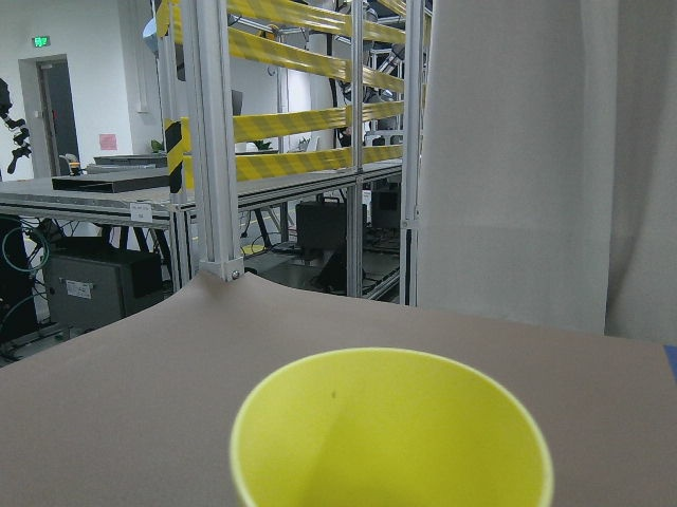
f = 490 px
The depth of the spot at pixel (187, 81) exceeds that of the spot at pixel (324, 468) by 31.2 cm.
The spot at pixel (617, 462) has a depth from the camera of 24.1 cm.
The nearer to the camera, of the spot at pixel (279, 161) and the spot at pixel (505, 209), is the spot at pixel (505, 209).
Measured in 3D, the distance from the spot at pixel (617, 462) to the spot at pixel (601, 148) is 70.3 cm.
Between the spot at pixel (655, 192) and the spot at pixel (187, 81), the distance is 77.9 cm.
